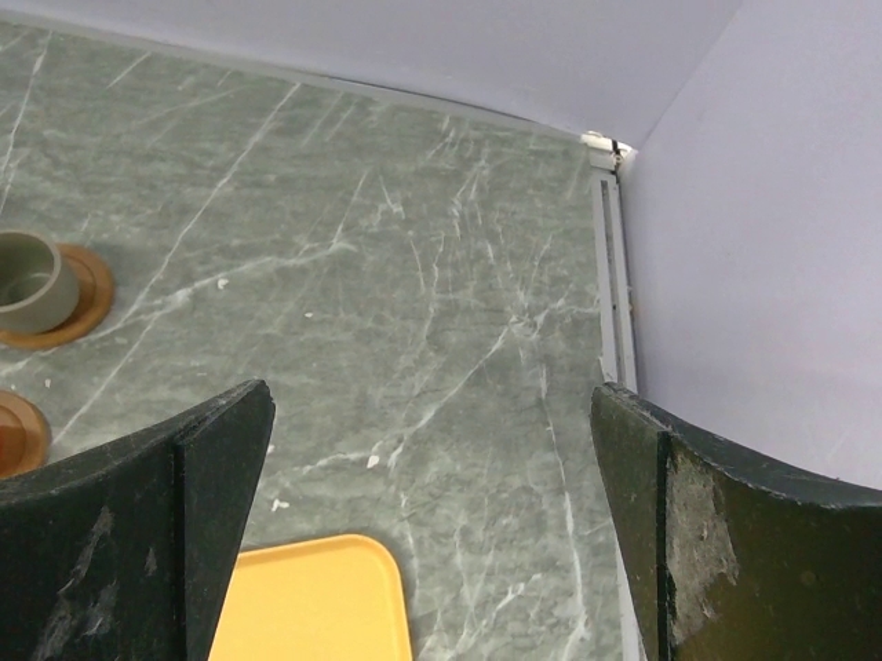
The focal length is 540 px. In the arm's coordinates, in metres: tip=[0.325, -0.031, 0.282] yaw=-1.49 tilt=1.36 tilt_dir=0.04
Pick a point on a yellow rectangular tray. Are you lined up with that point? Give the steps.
Yellow rectangular tray: at (310, 601)
Going straight down, the gripper lands at: (373, 521)
Gap right in the picture ~ -0.038 m
Gap up in the picture ~ -0.053 m
Picture right, in the arm's axes = (cos(yaw), sin(yaw)) = (cos(-1.49), sin(-1.49)) = (0.081, -0.997)
Picture up, in the arm's axes = (-sin(yaw), cos(yaw)) = (0.997, 0.081)
Move = gap right * picture right + gap up * picture up = -0.038 * (0.081, -0.997) + (-0.053) * (0.997, 0.081) = (-0.056, 0.034) m
Target = tip + move = (0.325, -0.031) + (-0.056, 0.034) = (0.269, 0.003) m
Distance to move = sqrt((-0.056)**2 + 0.034**2) = 0.066 m
Lined up (within 0.02 m)? 0.066 >= 0.02, so no
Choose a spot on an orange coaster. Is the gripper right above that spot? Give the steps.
Orange coaster: at (84, 296)
Going straight down, the gripper lands at: (373, 521)
Gap right in the picture ~ -0.234 m
Gap up in the picture ~ 0.154 m
Picture right, in the arm's axes = (cos(yaw), sin(yaw)) = (cos(-1.49), sin(-1.49)) = (0.081, -0.997)
Picture up, in the arm's axes = (-sin(yaw), cos(yaw)) = (0.997, 0.081)
Move = gap right * picture right + gap up * picture up = -0.234 * (0.081, -0.997) + 0.154 * (0.997, 0.081) = (0.135, 0.246) m
Target = tip + move = (0.325, -0.031) + (0.135, 0.246) = (0.460, 0.215) m
Distance to move = sqrt(0.135**2 + 0.246**2) = 0.281 m
Lined up (within 0.02 m)? 0.281 >= 0.02, so no
